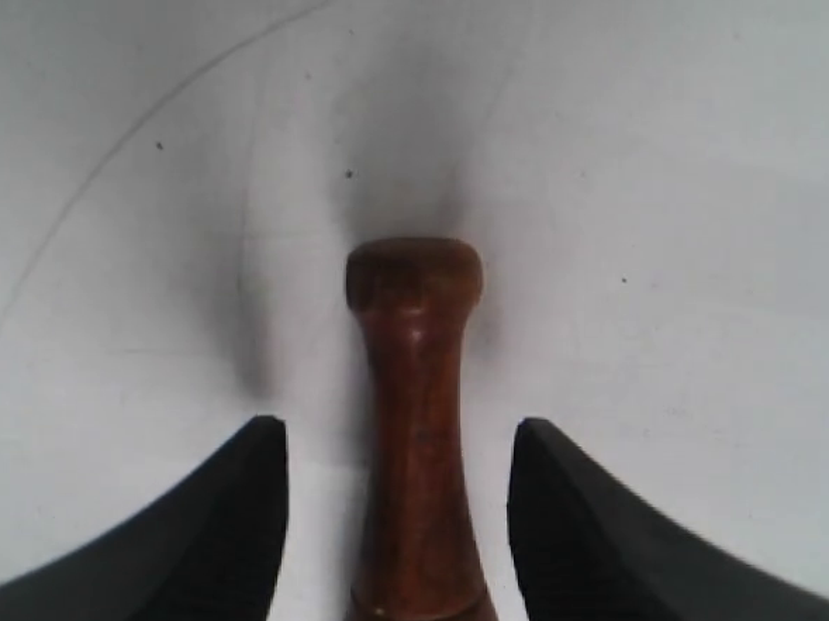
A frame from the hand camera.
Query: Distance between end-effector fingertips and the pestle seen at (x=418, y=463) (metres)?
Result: It measures 0.010 m.
